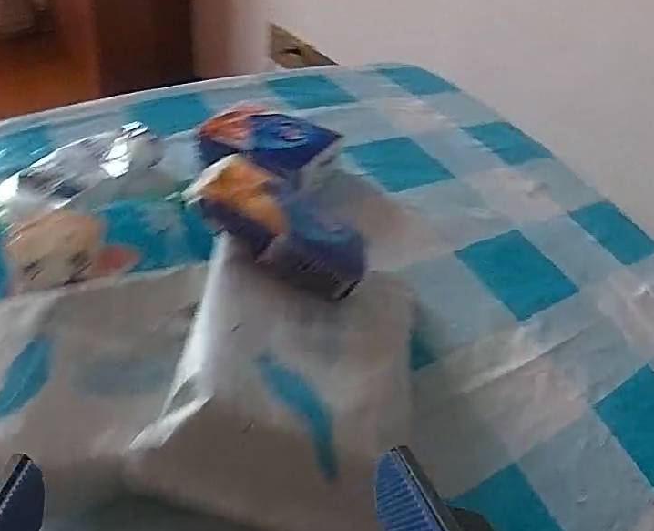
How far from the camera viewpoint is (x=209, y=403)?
0.16 m

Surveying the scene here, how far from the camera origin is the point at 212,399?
0.16 meters

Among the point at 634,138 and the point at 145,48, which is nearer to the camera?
the point at 634,138

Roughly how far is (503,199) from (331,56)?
0.79m

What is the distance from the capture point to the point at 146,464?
0.14 m

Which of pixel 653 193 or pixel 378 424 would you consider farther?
pixel 653 193

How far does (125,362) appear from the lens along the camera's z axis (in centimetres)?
17.7

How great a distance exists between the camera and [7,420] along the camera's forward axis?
0.474 feet

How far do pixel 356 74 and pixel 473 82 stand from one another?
368mm

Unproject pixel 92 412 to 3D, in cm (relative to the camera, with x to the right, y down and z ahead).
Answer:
(-7.1, 4.5, 15.6)

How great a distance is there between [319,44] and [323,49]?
1.8 centimetres

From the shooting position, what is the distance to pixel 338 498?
0.524 feet

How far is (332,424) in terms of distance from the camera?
0.552 ft

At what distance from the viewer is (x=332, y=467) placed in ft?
0.53

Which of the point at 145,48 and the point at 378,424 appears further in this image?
the point at 145,48

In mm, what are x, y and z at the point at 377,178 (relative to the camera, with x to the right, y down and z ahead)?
(32, -54, 344)

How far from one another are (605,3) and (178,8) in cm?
128.4
